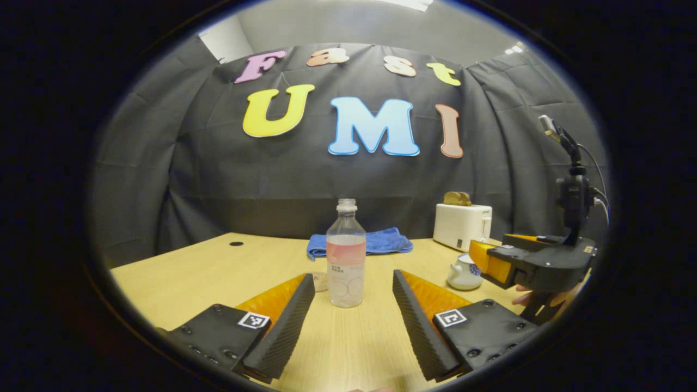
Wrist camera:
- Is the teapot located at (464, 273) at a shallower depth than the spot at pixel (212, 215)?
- Yes.
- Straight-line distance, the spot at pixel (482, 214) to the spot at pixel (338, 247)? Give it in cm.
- That's roughly 51.0 centimeters.
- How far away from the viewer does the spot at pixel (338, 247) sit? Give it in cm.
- 25.1 centimeters, roughly.
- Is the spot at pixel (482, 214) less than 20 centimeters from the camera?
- No.
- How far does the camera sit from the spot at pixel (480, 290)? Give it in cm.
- The spot at pixel (480, 290) sits about 24.0 centimeters away.
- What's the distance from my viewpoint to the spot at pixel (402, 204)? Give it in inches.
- Looks like 28.2 inches.
